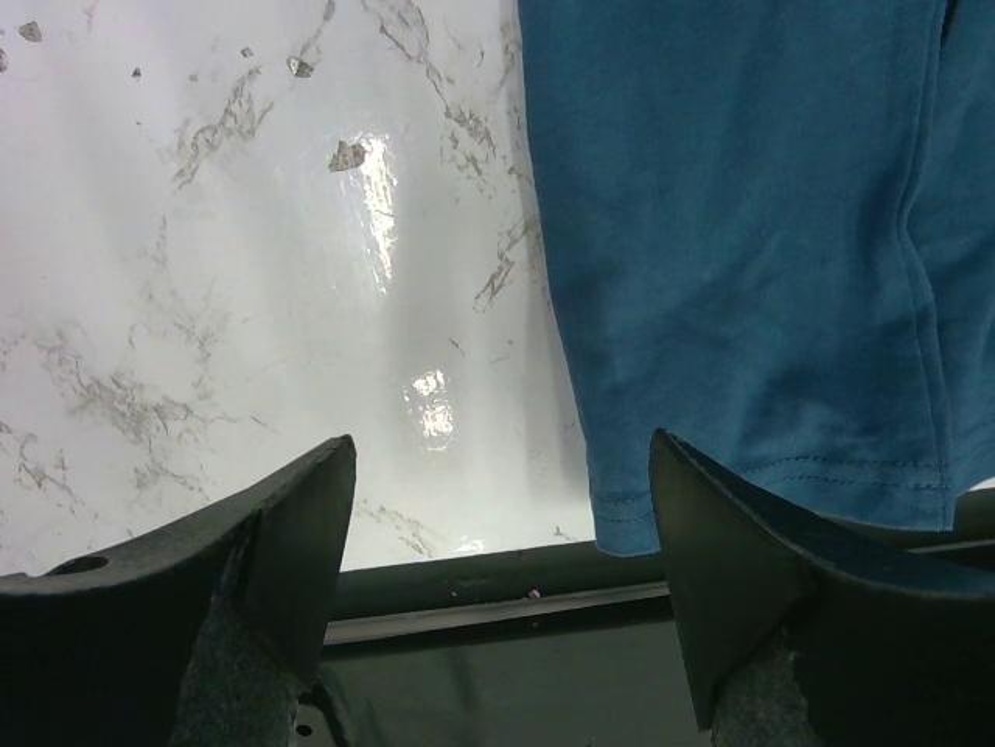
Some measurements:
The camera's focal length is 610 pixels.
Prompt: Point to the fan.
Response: I can't find the fan in this picture.

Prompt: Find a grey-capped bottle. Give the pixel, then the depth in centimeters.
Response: The camera can't see the grey-capped bottle from here.

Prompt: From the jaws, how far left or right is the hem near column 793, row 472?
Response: 9.3 centimeters right

